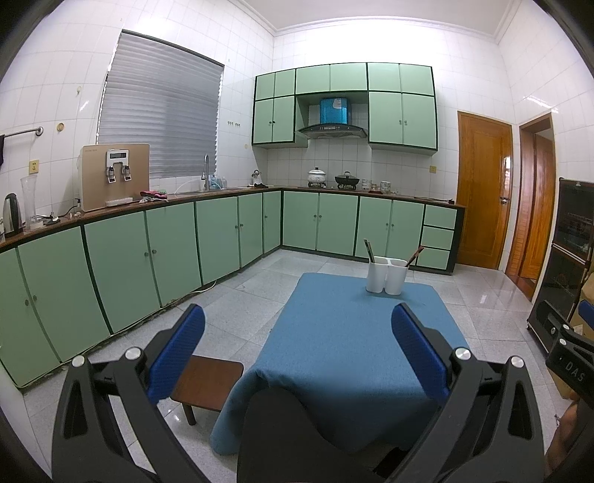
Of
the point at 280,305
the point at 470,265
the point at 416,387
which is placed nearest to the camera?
the point at 416,387

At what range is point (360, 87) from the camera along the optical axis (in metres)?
2.135

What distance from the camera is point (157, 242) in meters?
1.297

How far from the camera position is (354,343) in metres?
0.557

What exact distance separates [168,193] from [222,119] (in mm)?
1140

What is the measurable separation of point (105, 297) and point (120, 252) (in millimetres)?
292

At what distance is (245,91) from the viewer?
8.297ft

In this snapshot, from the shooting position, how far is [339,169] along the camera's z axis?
116.28 inches

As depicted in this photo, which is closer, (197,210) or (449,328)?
(449,328)

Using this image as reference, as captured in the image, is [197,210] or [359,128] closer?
[197,210]

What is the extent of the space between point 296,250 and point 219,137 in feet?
5.584

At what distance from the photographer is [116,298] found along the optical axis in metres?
1.028

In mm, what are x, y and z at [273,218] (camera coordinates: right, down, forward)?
(-299, -301, 2673)

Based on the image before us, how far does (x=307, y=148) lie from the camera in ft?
10.055

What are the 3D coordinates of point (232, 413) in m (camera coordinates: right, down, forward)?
(-0.162, 0.414, 0.426)

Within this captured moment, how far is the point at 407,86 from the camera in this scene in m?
1.907

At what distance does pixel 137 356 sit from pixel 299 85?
3.123 meters

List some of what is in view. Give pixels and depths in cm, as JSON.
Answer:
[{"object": "small brown stool", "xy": [208, 383], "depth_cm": 67.9}, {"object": "white two-compartment utensil holder", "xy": [391, 276], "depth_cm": 79.8}, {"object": "blue cloth", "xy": [348, 346], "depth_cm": 54.7}]
